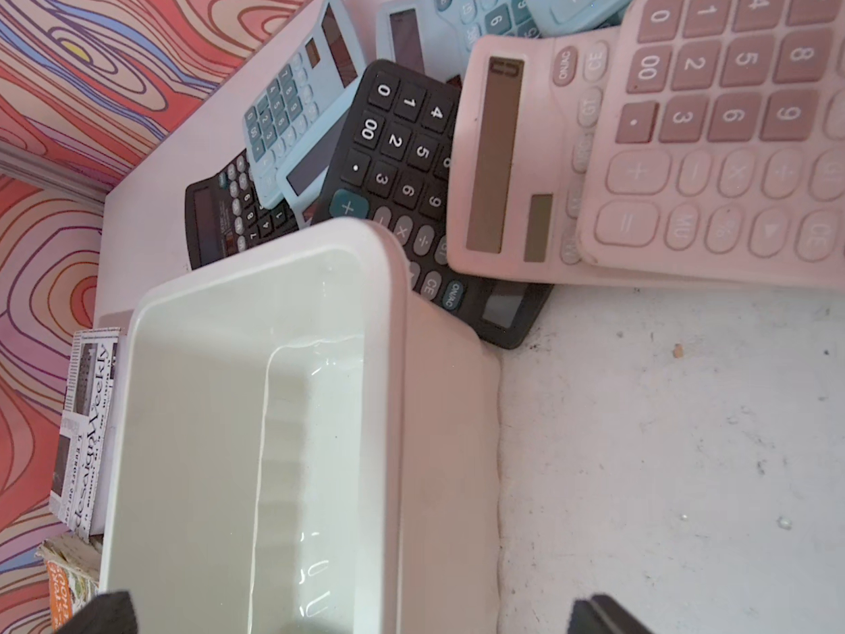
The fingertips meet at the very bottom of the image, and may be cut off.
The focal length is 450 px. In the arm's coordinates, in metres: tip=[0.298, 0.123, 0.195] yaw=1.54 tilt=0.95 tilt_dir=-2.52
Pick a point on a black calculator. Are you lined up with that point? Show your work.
Black calculator: pixel (389, 171)
Going straight down, the gripper lands at: (596, 541)
Error right in the picture ≈ -0.078 m
Error up in the picture ≈ 0.196 m
Picture right, in the arm's axes = (cos(yaw), sin(yaw)) = (cos(1.54), sin(1.54)) = (0.031, 1.000)
Picture up, in the arm's axes = (-sin(yaw), cos(yaw)) = (-1.000, 0.031)
Move = error right × picture right + error up × picture up = -0.078 × (0.031, 1.000) + 0.196 × (-1.000, 0.031) = (-0.198, -0.072) m
Goal = tip + move = (0.298, 0.123) + (-0.198, -0.072) = (0.100, 0.051) m
Length of the move = √((-0.198)² + (-0.072)²) = 0.211 m
Lined up (within 0.02 m)? 0.211 ≥ 0.02, so no
